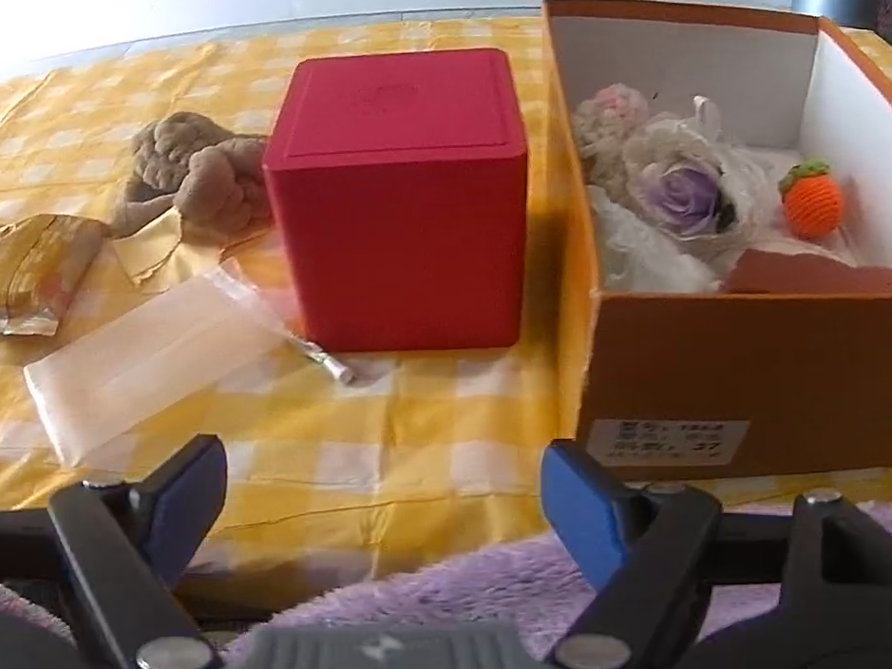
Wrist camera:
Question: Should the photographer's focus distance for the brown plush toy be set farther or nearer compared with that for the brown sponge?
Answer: farther

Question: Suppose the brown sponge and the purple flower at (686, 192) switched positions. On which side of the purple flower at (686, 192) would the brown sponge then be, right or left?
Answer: left

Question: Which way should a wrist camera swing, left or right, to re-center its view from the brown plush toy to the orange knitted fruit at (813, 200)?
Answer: right

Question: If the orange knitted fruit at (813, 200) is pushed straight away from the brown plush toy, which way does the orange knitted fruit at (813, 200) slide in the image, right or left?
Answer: right

